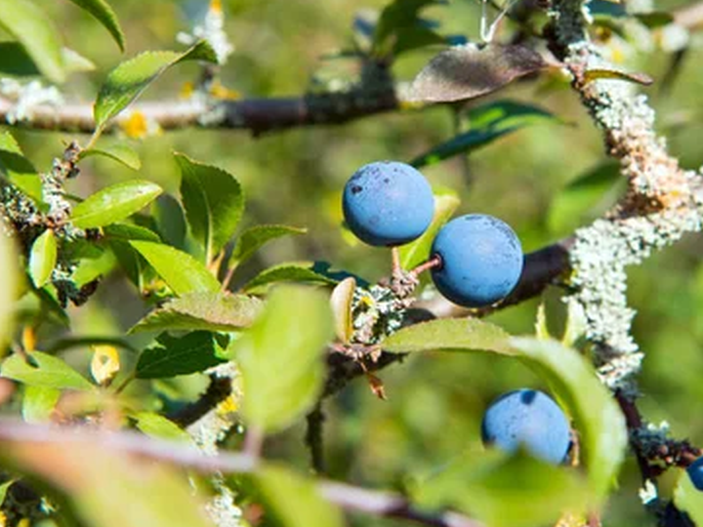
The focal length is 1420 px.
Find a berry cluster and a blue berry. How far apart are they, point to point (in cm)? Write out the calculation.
Berry cluster: pixel (454, 248), depth ≈ 20.5 cm
Blue berry: pixel (387, 203), depth ≈ 20.4 cm
Offset across the image ≈ 1.2 cm
Depth offset = 20.5 - 20.4 = 0.1 cm
Straight-line distance = √(offset across the image² + depth offset²) = √(1.2² + 0.1²) = 1.2 cm
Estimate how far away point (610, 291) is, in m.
0.228
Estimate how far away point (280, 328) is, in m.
0.160
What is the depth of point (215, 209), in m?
0.221
